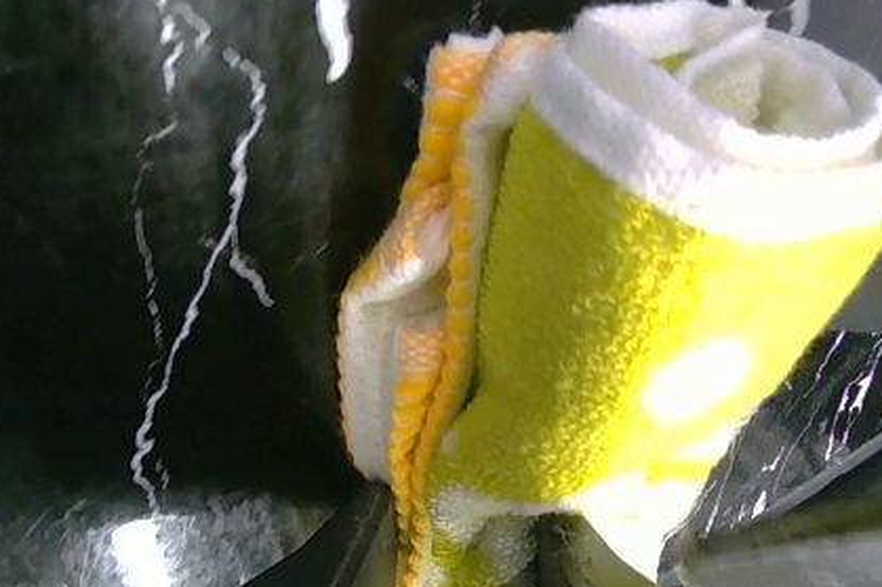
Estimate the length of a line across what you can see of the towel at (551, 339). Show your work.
Actual span ≈ 5.8 cm
Opposite edges: (387, 231), (723, 453)
Span in pixels = √((723 - 387)² + (453 - 231)²) = 403 px
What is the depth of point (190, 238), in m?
0.102
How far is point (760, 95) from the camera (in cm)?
10.1
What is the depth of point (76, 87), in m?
0.085
